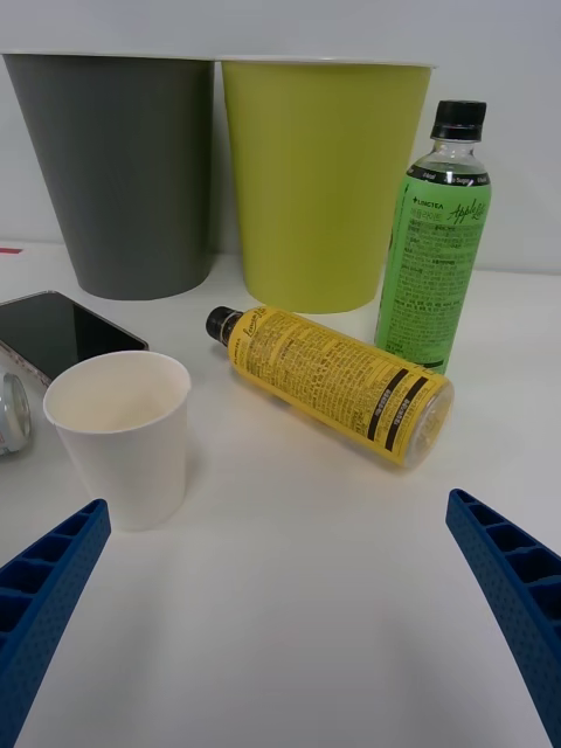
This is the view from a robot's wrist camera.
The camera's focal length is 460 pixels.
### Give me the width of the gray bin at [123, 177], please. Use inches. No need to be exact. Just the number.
7

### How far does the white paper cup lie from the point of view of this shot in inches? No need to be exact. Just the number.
8

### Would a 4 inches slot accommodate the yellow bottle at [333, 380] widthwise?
yes

